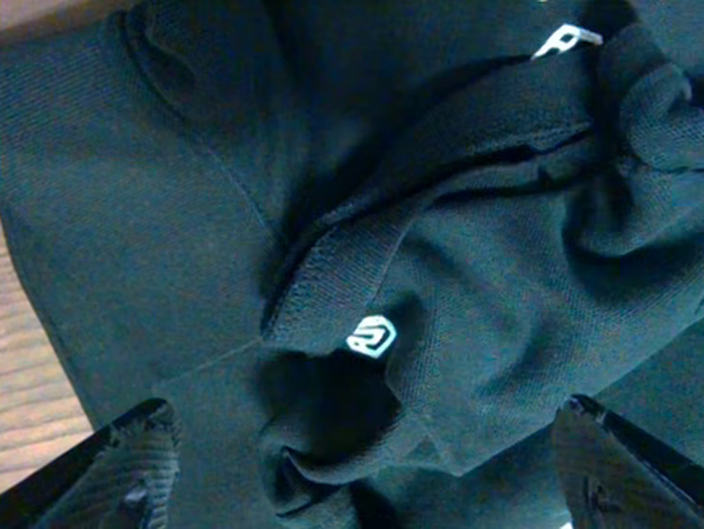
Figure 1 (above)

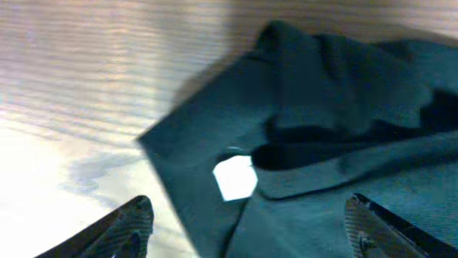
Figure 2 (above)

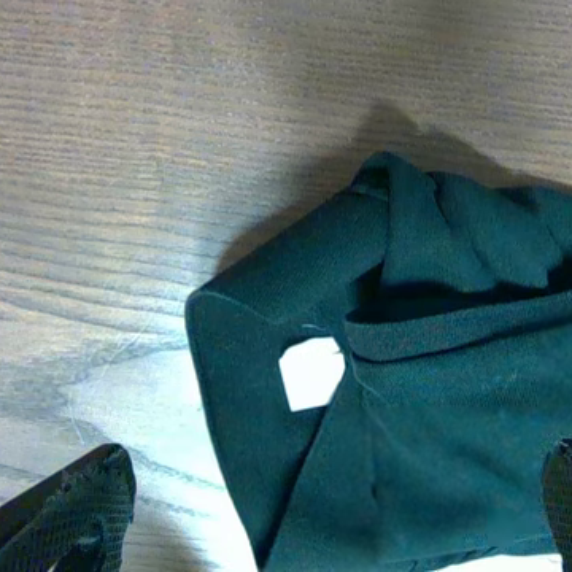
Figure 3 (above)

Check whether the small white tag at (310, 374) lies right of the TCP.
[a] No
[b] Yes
a
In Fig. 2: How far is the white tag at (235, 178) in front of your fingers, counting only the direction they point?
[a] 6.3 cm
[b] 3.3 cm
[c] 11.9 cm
a
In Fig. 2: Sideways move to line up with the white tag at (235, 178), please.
0.8 cm left
